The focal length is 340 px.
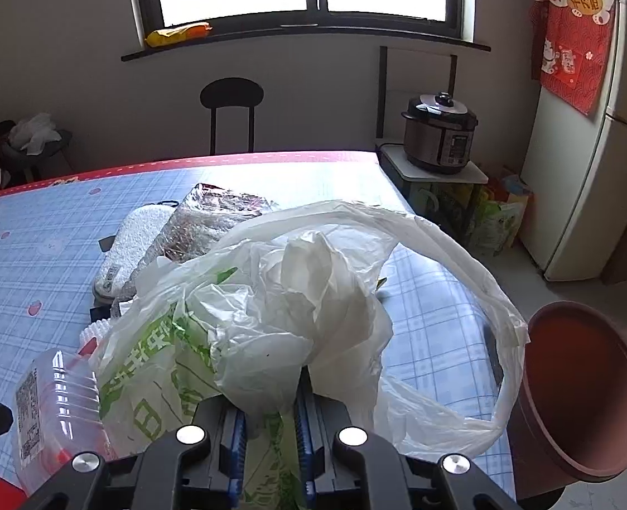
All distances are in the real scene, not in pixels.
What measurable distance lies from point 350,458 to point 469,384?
8.89 inches

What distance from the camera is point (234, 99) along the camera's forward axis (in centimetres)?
112.3

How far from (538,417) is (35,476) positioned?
0.461 meters

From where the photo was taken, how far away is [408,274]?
37.2 cm

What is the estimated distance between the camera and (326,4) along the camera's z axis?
117.1 cm

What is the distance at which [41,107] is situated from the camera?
3.538 ft

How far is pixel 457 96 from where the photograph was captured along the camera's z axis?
138.7cm

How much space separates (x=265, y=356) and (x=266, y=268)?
39 millimetres

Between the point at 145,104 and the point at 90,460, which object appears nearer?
the point at 90,460

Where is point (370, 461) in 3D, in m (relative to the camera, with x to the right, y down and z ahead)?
(0.014, 0.045, 0.066)

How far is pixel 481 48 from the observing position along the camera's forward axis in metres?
1.221

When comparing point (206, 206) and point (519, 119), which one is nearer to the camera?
point (206, 206)

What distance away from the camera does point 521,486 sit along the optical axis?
326mm

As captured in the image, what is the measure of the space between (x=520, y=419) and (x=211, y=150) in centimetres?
125.8

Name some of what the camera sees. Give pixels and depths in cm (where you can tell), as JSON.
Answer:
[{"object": "red-brown bin", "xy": [584, 391]}, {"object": "cooker", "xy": [439, 134], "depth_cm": 111.3}, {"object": "black stool", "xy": [232, 92], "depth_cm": 110.7}, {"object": "fridge", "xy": [606, 134]}]

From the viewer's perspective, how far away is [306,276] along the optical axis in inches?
4.69

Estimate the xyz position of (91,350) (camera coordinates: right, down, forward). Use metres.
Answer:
(-0.194, 0.082, 0.248)

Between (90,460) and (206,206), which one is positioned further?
(206,206)
